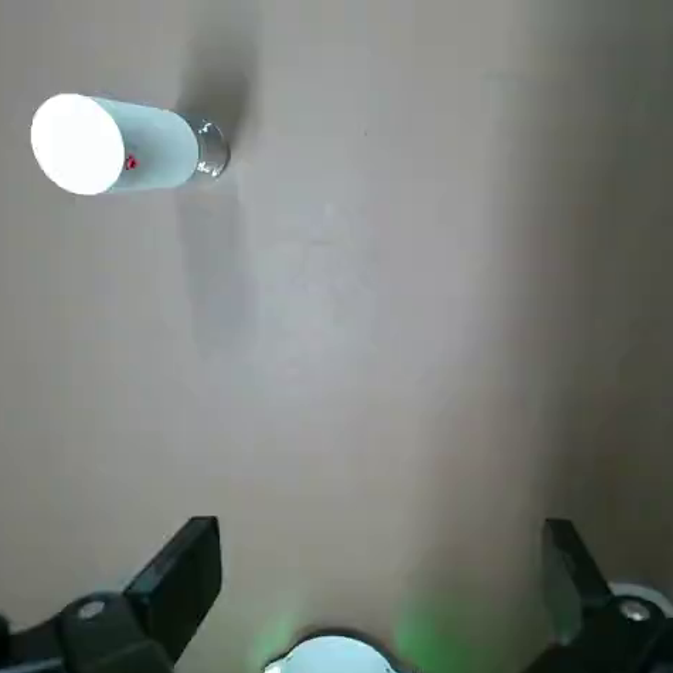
How broad is the oil pot near (118, 142)? Tell me briefly. That'd be about 57 millimeters.
